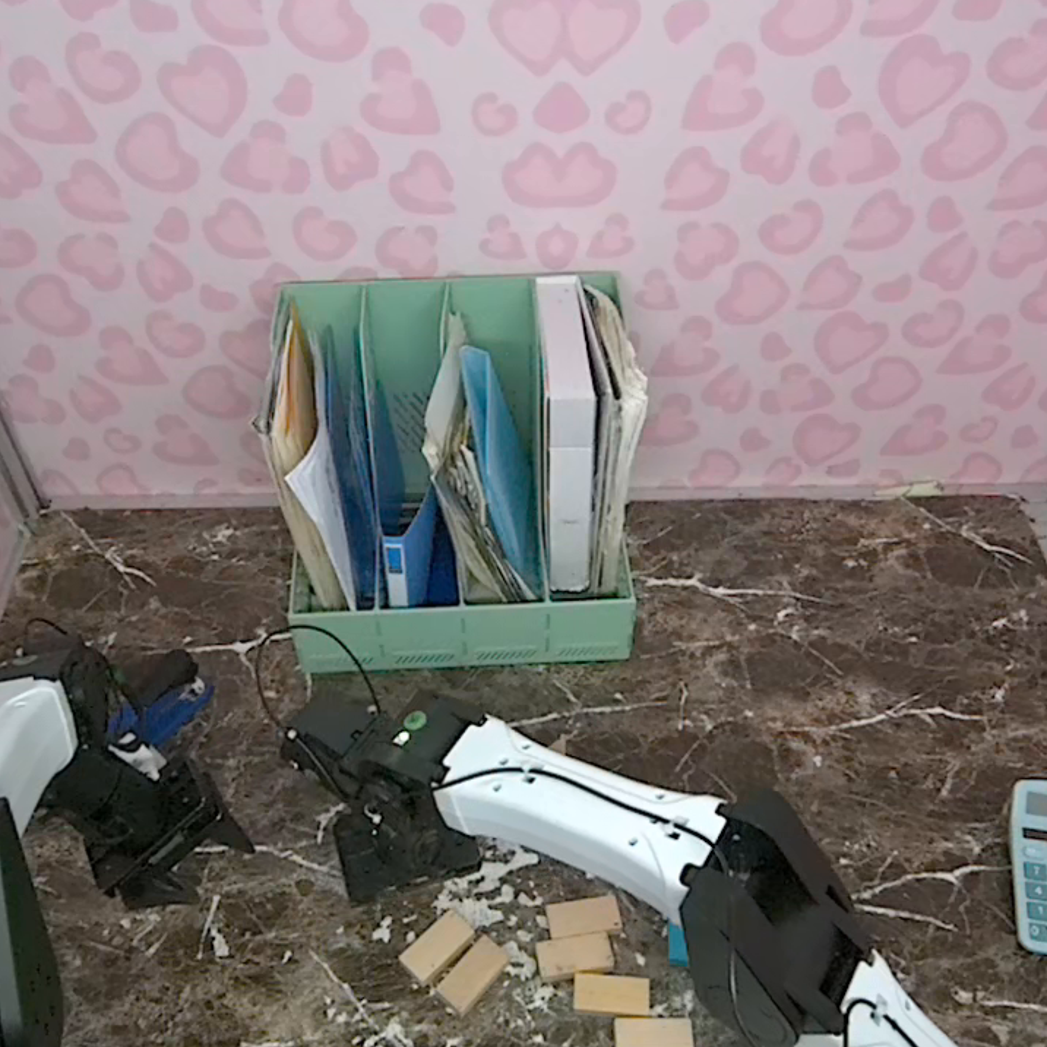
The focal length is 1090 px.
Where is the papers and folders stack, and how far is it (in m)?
(480, 497), 0.970 m
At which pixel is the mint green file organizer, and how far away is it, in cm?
(456, 452), 95.6 cm
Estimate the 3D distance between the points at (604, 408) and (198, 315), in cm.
42.7
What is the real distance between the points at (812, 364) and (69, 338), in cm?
76.7
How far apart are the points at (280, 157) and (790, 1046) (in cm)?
81.6
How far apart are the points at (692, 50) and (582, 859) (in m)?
0.671
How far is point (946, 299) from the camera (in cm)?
108.5
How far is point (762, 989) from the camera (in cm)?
58.2
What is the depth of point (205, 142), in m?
0.960
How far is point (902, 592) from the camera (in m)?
1.149
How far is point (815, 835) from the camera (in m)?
0.971
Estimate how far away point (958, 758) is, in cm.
102.0
